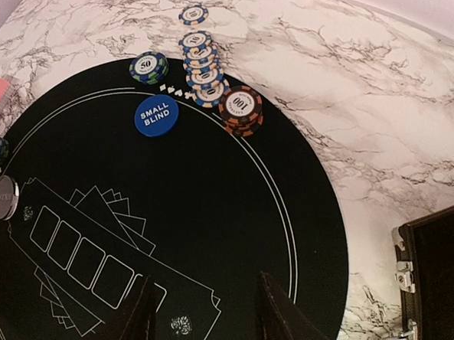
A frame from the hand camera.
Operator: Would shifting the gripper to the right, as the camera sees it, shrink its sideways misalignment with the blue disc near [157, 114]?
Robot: no
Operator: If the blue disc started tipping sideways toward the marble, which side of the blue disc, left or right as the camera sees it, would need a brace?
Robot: right
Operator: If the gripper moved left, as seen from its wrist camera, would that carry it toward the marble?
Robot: no
